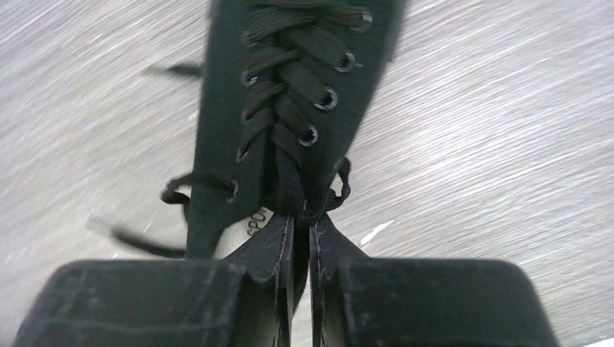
which of point [285, 129] and point [527, 243] does the camera see from farther away
[A] point [285, 129]
[B] point [527, 243]
B
Can you measure point [24, 35] to point [169, 102]?
[A] 0.12 meters
[B] 0.06 meters
A
Distance of point [307, 69] from the lens?
[A] 0.08 meters
[B] 0.12 meters
[C] 0.19 meters
[D] 0.30 meters
B
camera to point [24, 35] distance pls
[A] 0.23 meters
[B] 0.06 meters
[C] 0.11 meters
[D] 0.48 meters
A
Depth estimate for point [347, 69], please.
[A] 0.06 meters
[B] 0.12 meters
[C] 0.08 meters
B
Distance from point [347, 69] to point [285, 129]?
[A] 0.07 meters
[B] 0.03 meters
[C] 0.15 meters
B
Give an estimate of the distance between point [307, 69] and point [527, 243].
[A] 0.22 meters
[B] 0.39 meters
[C] 1.20 meters
[D] 0.68 meters
A
